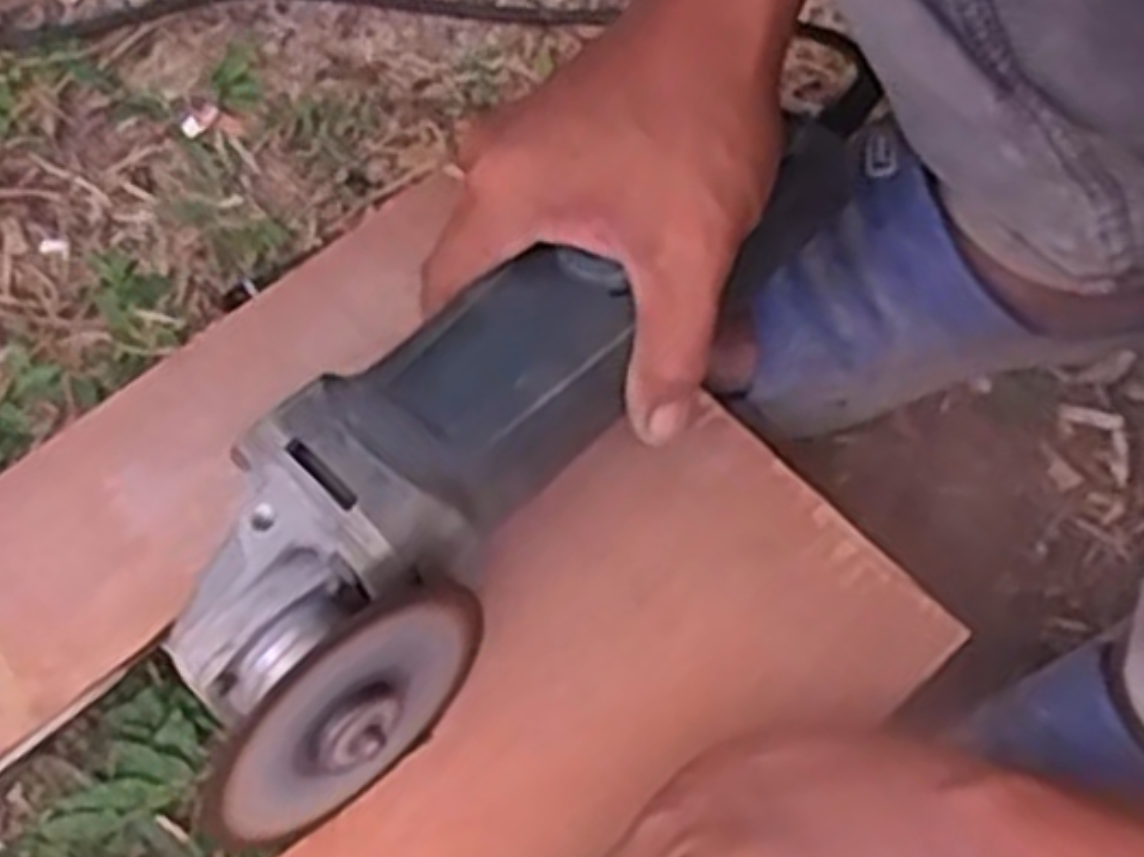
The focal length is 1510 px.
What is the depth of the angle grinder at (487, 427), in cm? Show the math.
Opposite edges: (863, 79), (266, 852)
True span ≈ 31.1 cm
Span in the image = sqrt((863 - 266)^2 + (852 - 79)^2) = 977 px
Depth = focal length * true span / span in the image = 1510 * 31.1 / 977 = 48.1 cm
